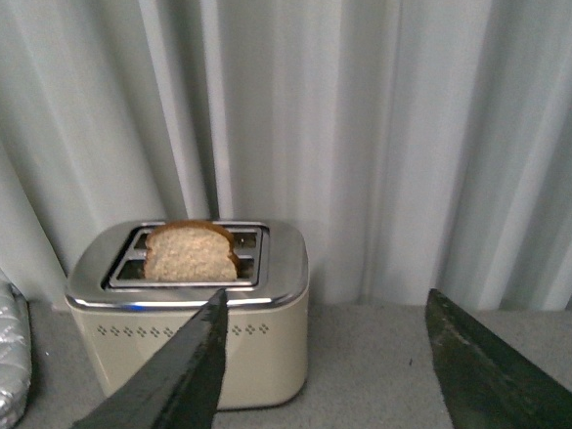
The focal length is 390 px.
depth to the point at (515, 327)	0.570 meters
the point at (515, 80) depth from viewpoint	0.466 meters
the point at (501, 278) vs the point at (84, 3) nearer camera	the point at (84, 3)
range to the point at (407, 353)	0.533 meters
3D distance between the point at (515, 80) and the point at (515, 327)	0.352 meters
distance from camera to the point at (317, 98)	0.480 meters
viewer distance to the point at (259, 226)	0.480 meters
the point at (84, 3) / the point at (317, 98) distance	0.274 meters
